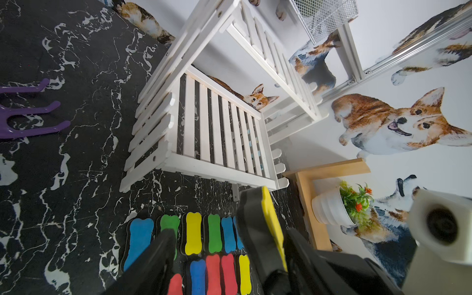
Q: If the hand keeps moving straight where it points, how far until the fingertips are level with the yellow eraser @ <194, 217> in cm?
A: 17.9 cm
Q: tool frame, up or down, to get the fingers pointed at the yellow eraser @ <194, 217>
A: down
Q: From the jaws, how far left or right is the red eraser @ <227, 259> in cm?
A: left by 0.8 cm
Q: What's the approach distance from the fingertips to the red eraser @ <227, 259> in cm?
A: 15.3 cm
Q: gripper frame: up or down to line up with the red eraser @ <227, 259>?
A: down
